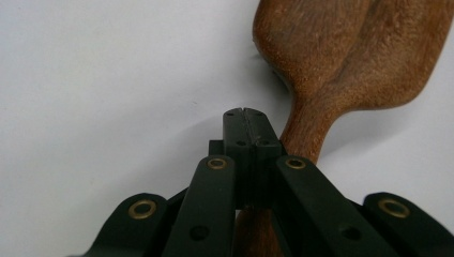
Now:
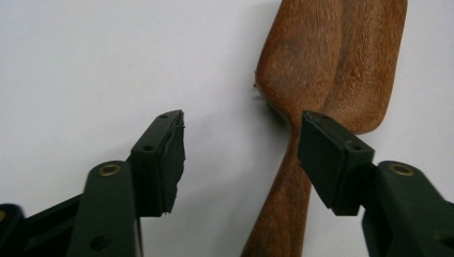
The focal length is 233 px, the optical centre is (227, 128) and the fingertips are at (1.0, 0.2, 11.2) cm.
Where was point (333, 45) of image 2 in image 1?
out of view
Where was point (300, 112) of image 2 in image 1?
[307, 77]
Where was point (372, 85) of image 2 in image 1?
[415, 40]
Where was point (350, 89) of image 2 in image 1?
[382, 45]
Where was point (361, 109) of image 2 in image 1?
[393, 75]
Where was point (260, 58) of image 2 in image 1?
[261, 1]
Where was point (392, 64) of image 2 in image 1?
[450, 9]
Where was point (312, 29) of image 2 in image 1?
out of view
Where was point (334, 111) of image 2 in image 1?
[355, 77]
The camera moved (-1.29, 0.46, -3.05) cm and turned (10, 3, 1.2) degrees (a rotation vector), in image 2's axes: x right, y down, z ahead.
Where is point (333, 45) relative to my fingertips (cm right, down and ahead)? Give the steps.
Match in image 1: out of view, so can't triangulate
Estimated depth ≈ 13.9 cm
Right of the camera = (x − centre x) × depth ÷ focal length = (333 − 227) × 13.9 ÷ 233 = 6.3 cm
Down from the camera = (y − centre y) × depth ÷ focal length = (45 − 128) × 13.9 ÷ 233 = -5.0 cm
Offset = (right, down, depth) − fingertips = (6.3, -5.0, 13.9) − (1.0, 0.2, 11.2) = (5.3, -5.2, 2.7) cm
Would closing now pinch that exact spot? no
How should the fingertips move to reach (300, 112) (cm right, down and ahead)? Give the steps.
Match in image 1: (307, 77)
Lens distortion: small
With the camera's turn undone = (307, 77) rotated by (-10, -3, -1.2) degrees = (291, 117)
Shift in x = 291 − 300 = -9 px, too small to triangulate
Estimated depth ≈ 13.0 cm
Right of the camera = (x − centre x) × depth ÷ focal length = (300 − 227) × 13.0 ÷ 233 = 4.1 cm
Down from the camera = (y − centre y) × depth ÷ focal length = (112 − 128) × 13.0 ÷ 233 = -0.9 cm
Offset = (right, down, depth) − fingertips = (4.1, -0.9, 13.0) − (1.0, 0.2, 11.2) = (3.1, -1.1, 1.8) cm
Would closing now pinch that exact spot? no
